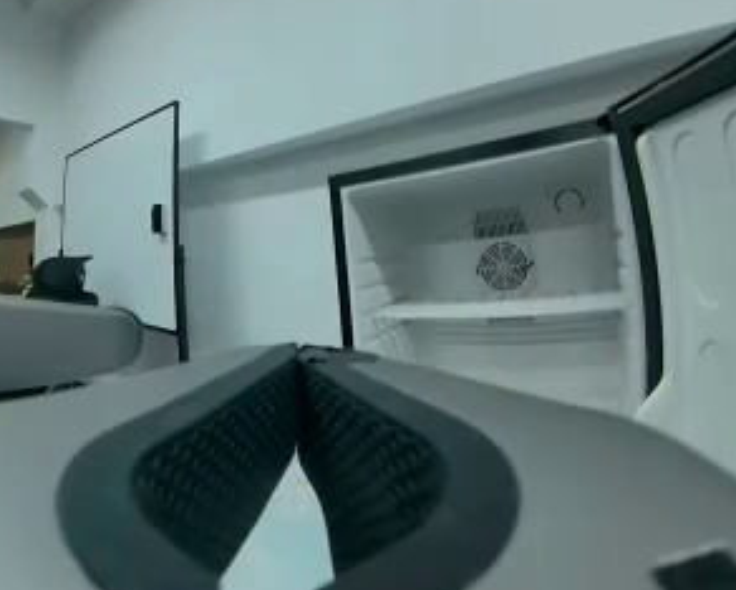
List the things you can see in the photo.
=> In view are an open, empty fridge, a whiteboard with a black frame, pale walls, a dark object on the left, a rounded grey shape and the gripper's textured fingers.
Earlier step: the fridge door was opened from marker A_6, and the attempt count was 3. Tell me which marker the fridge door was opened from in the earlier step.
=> The fridge door was opened from marker A_6.
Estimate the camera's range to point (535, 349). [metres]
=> 0.66 meters
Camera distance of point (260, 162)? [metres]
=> 1.38 meters
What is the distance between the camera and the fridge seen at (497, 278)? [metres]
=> 0.66 meters
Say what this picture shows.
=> The picture shows a gripper's view of an open fridge with an empty shelf, with a whiteboard off to the left.
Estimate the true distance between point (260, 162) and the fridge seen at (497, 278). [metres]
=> 1.08 meters
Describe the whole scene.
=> A gripper with dark, textured finger pads fills the bottom of the view, in front of an open fridge with a white interior, a shelf and a round vent. A black-framed whiteboard stands to the left against pale walls. A rounded grey shape and a dark object are also visible at the left.
